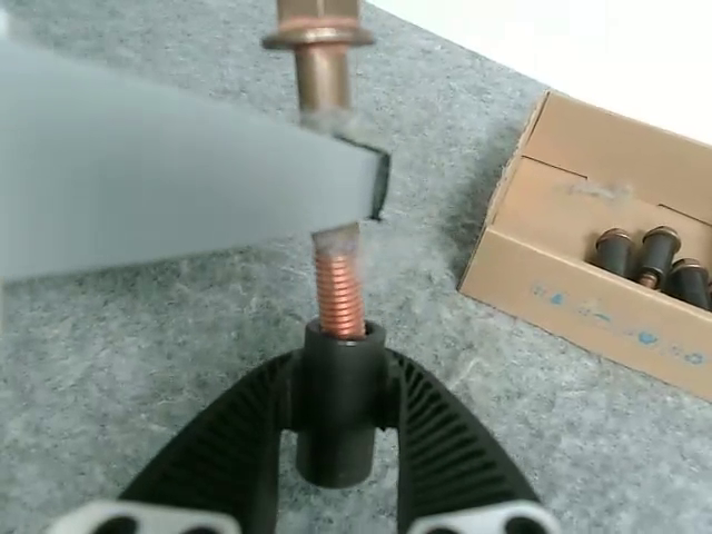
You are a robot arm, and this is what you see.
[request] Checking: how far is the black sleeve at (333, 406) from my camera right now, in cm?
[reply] Its depth is about 10.8 centimeters.
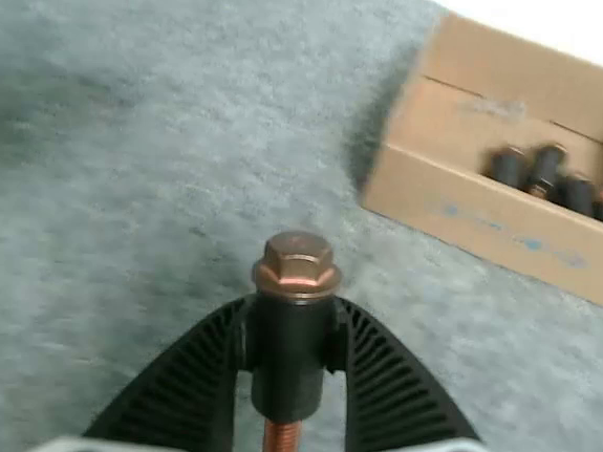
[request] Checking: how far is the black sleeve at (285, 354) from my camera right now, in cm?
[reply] Its depth is about 11.3 centimeters.
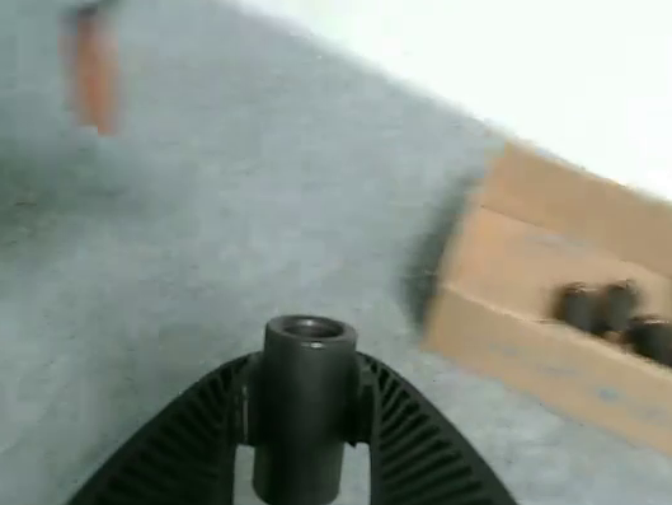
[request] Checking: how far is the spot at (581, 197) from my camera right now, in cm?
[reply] Its depth is about 37.8 centimeters.
